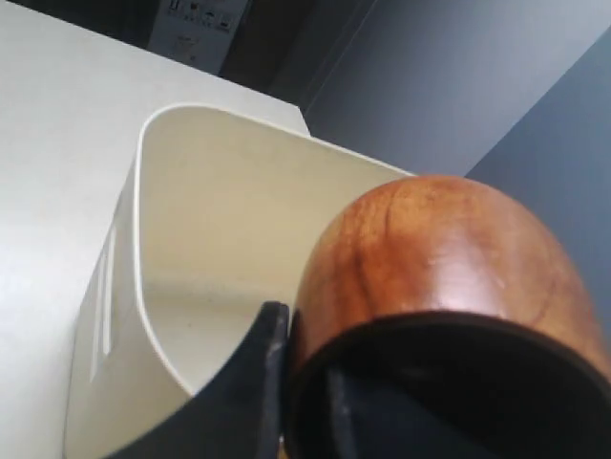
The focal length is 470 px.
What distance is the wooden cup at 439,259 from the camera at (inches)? roughly 3.4 inches
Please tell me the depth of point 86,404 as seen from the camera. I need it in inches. roughly 7.8 inches
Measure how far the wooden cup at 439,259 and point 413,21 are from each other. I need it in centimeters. roughly 102.9 centimeters
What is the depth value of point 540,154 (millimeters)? roughly 661 millimeters
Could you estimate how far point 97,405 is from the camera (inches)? roughly 7.1 inches
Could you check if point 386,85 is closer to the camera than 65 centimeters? no
